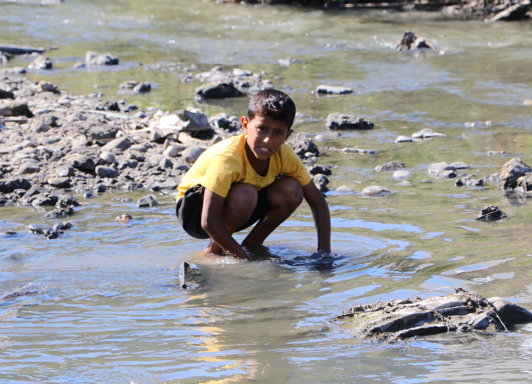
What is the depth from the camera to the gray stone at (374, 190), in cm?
867.2
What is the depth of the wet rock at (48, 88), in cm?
1687.5
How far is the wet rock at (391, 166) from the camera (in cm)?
1001.6
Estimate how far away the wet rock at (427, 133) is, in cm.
1190.6
